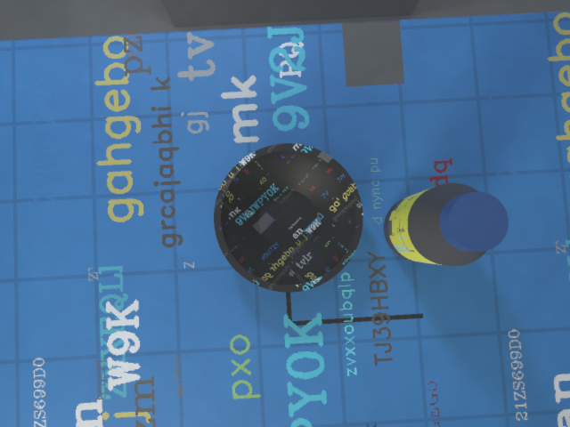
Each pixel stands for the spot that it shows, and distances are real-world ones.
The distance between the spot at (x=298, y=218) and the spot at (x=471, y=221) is 12.6 cm.
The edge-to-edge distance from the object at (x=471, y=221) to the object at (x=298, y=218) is 2.1 cm.
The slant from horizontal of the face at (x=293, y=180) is 43 degrees.
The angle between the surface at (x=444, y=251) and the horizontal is 62 degrees.
